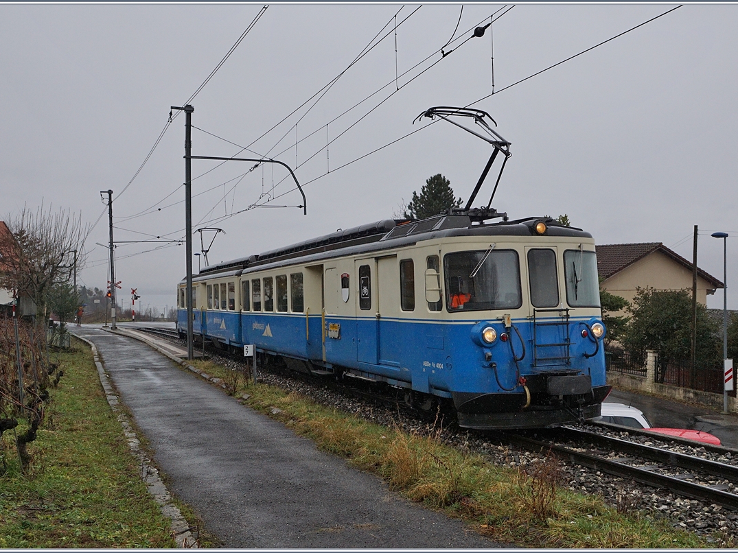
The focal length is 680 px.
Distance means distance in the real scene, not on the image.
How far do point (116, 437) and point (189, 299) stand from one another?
12279 mm

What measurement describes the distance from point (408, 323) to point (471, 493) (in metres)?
4.08

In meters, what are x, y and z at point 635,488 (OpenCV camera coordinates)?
(2.77, 2.21, 7.08)

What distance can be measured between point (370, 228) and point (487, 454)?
5.19 metres

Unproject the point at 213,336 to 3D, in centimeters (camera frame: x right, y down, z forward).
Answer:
(-560, 217, 2433)

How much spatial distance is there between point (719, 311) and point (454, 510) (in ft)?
103

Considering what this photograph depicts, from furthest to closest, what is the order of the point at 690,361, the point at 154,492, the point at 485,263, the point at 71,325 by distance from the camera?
the point at 71,325, the point at 690,361, the point at 485,263, the point at 154,492

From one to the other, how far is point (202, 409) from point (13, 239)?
41.8 ft

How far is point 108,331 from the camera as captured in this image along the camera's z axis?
4397 centimetres

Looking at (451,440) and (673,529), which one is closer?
(673,529)

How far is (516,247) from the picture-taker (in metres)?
9.15

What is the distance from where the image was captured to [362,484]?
23.3 feet

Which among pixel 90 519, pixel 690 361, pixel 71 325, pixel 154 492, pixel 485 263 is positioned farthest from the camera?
pixel 71 325

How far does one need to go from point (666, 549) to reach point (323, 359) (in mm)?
9422

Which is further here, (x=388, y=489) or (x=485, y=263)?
(x=485, y=263)

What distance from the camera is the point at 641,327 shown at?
26.6 m

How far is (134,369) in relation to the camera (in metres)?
20.2

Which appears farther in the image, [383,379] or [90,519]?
[383,379]

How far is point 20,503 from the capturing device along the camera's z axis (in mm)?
5794

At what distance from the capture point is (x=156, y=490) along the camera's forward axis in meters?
6.81

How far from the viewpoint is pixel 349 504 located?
6.41 metres

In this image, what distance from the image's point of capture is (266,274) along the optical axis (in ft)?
57.2

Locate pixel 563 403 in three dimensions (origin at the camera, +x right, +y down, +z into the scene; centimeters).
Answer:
(254, 165, 887)
